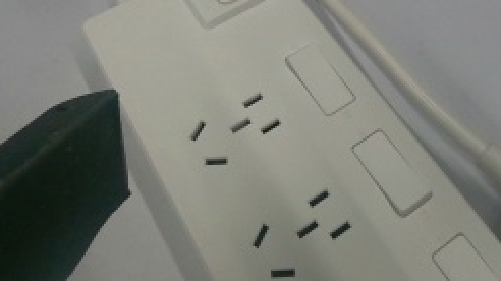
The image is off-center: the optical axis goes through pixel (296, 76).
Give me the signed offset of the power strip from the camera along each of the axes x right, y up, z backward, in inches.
(0.3, -1.9, -5.7)
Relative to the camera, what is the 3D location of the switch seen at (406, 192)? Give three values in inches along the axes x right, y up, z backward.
(1.5, -1.5, -5.9)
